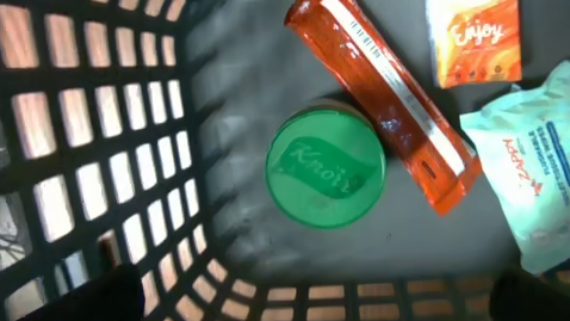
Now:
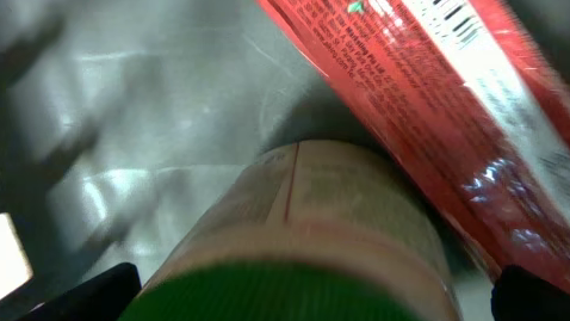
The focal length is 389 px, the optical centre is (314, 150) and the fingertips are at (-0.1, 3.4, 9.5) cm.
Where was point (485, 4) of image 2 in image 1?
[381, 45]
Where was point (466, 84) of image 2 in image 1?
[378, 71]
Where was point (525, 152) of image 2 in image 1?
[398, 94]
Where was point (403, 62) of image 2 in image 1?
[357, 66]
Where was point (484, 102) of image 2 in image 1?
[384, 77]
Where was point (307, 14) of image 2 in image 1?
[326, 48]
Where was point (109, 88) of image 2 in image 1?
[233, 80]
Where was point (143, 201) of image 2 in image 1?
[241, 133]
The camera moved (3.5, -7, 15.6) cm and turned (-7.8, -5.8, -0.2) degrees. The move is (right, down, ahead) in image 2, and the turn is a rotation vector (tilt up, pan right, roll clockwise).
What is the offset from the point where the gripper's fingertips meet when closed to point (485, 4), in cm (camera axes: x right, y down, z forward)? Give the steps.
In image 1: (381, 45)
Lens distortion: small
Corrected for the turn = (381, 45) rotated by (7.8, 5.8, 0.2) degrees = (427, -17)
Disparity in x = 427 - 485 = -58 px
Pixels from centre = 427 - 314 = 113 px
Depth = (focal length · move right - pixels from centre · move ahead) / disparity = (389 · 3.5 - 113 · 15.6) / (-58) = (1361.5 - 1762.8) / (-58) = -401.3 / (-58) = 6.9 cm
Right of the camera = (x - centre x) · depth / focal length = (485 - 314) · 6.9 / 389 = 3.0 cm
Down from the camera = (y - centre y) · depth / focal length = (4 - 150) · 6.9 / 389 = -2.6 cm
From the fingertips = (right, down, depth) - fingertips = (3.0, -2.6, 6.9) - (-0.1, 3.4, 9.5) = (3.1, -6.0, -2.6) cm
Between the fingers? no
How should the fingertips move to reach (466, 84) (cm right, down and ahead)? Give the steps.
In image 1: (378, 71)
Lens distortion: small
Corrected for the turn = (378, 71) rotated by (7.8, 5.8, 0.2) degrees = (423, 12)
Disparity in y = 12 - 84 = -72 px
Pixels from centre = 12 - 150 = -138 px
Depth = (focal length · move down - pixels from centre · move ahead) / disparity = (389 · (-7) - (-138) · 15.6) / (-72) = (-2723 - (-2152.8)) / (-72) = -570.2 / (-72) = 7.9 cm
Right of the camera = (x - centre x) · depth / focal length = (466 - 314) · 7.9 / 389 = 3.1 cm
Down from the camera = (y - centre y) · depth / focal length = (84 - 150) · 7.9 / 389 = -1.3 cm
From the fingertips = (right, down, depth) - fingertips = (3.1, -1.3, 7.9) - (-0.1, 3.4, 9.5) = (3.2, -4.7, -1.6) cm
Between the fingers? no
